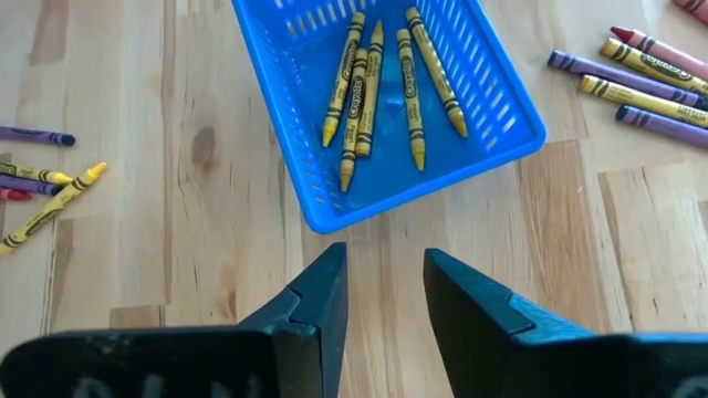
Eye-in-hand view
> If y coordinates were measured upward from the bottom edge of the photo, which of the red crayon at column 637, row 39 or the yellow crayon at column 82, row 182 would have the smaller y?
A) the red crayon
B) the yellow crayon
B
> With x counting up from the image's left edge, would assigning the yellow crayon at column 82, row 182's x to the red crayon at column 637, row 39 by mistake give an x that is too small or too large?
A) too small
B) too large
A
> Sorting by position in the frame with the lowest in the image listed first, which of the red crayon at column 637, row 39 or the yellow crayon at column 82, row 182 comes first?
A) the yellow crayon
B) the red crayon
A
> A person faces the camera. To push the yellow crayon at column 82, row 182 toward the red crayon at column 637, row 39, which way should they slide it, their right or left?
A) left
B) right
A
